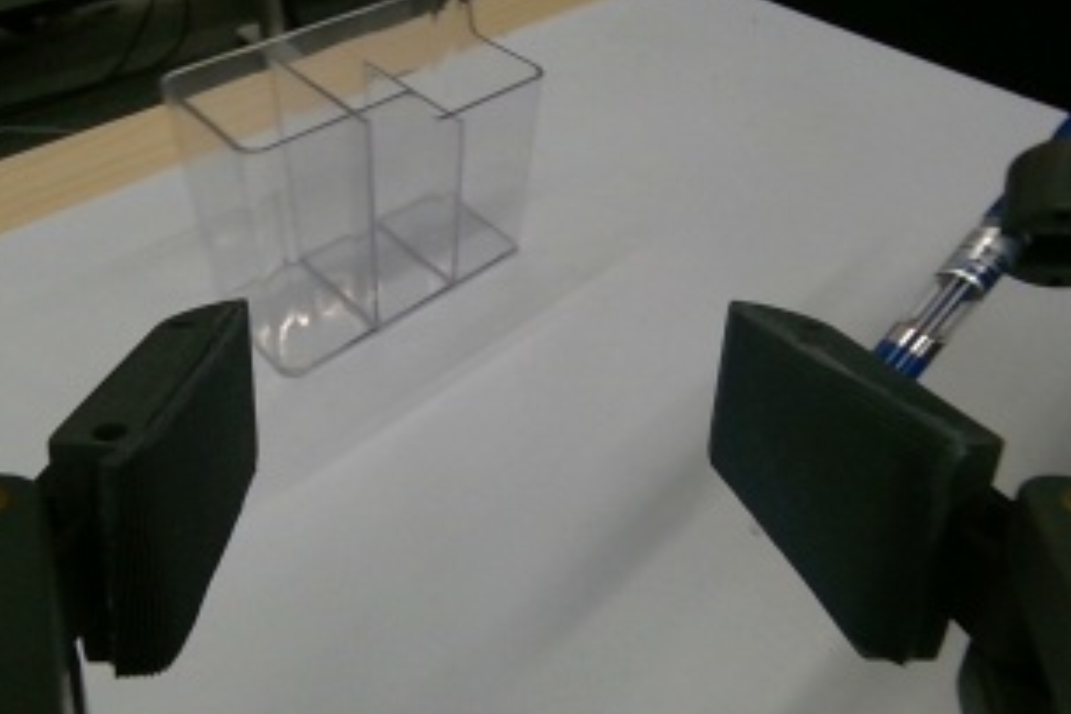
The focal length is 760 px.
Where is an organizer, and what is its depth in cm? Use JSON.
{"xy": [358, 124], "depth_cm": 23.7}
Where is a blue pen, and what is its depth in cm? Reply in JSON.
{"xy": [985, 253], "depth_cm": 17.8}
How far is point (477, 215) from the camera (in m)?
0.312
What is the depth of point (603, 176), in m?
0.391
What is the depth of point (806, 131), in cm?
42.6
